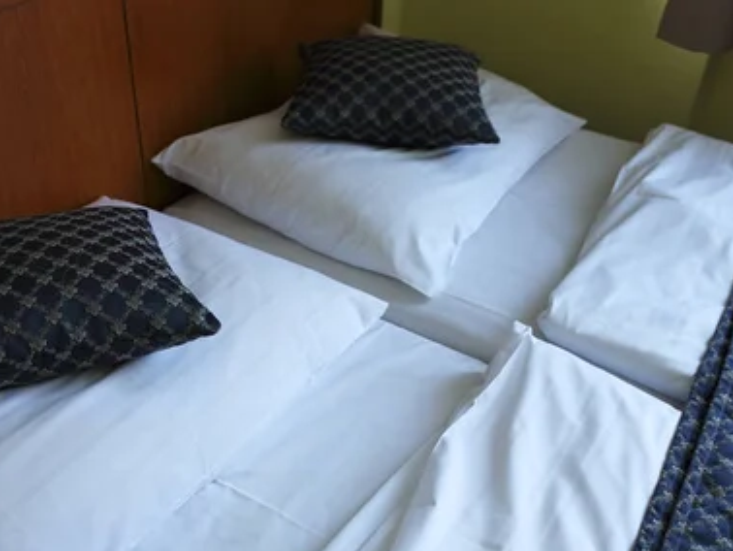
| longest extent of the white pillow at 373,183 | 0.73 meters |
| farthest of the diamond pattern pillow at 33,305 and the white pillow at 373,183 | the white pillow |
| sensor-to-white comforter at 662,260 distance | 1.75 meters |
